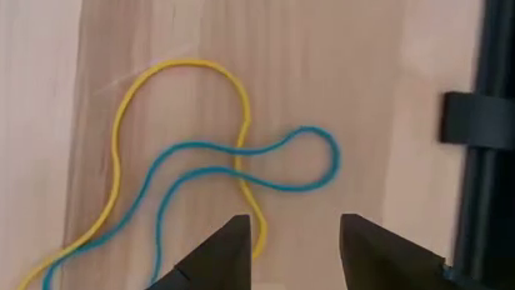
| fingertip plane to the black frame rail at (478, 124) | 9 cm |
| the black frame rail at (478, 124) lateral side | Right |
